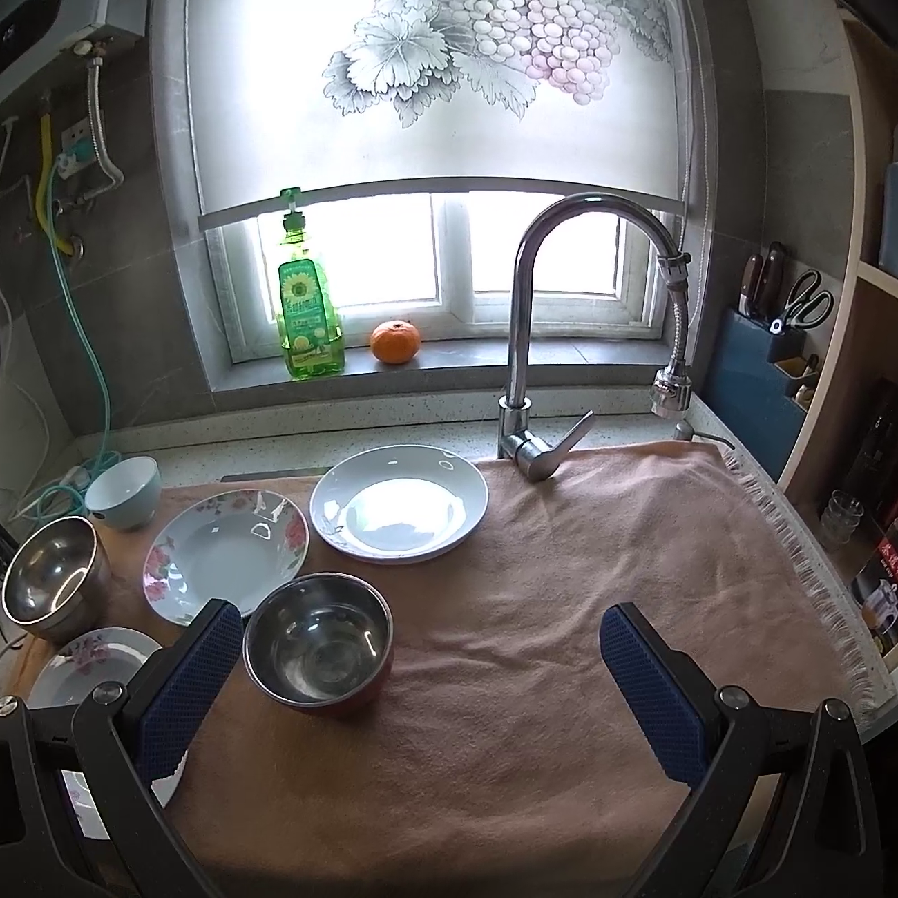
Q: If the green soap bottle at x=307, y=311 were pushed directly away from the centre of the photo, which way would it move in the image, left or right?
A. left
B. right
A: A
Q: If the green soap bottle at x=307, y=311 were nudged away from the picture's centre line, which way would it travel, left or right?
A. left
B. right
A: A
